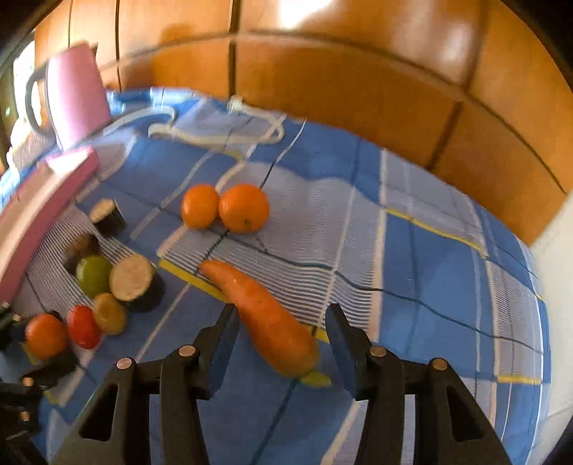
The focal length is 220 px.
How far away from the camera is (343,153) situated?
26.7 centimetres

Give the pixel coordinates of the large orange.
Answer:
(46, 335)

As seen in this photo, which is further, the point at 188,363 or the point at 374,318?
the point at 374,318

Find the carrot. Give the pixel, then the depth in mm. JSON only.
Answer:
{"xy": [261, 315], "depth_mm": 119}

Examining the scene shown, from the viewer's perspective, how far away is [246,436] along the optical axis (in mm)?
89

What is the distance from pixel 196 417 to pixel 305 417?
0.265ft

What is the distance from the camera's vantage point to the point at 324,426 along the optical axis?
0.10 meters

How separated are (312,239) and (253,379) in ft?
0.38

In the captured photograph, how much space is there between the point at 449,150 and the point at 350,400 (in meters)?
0.40

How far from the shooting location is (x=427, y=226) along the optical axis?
213 mm

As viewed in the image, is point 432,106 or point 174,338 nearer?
point 174,338

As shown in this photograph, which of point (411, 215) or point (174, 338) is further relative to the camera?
point (411, 215)

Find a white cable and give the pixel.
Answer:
[209,141]

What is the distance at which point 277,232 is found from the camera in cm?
18.3

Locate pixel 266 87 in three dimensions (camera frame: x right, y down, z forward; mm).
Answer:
(-27, -288, 313)

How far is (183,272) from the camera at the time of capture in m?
0.15

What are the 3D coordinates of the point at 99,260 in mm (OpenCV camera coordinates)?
(-131, 8, 118)

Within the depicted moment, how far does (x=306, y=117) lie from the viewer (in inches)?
13.31

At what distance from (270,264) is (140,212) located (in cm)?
14.0

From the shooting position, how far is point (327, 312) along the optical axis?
0.371 feet

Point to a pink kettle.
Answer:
[77,95]
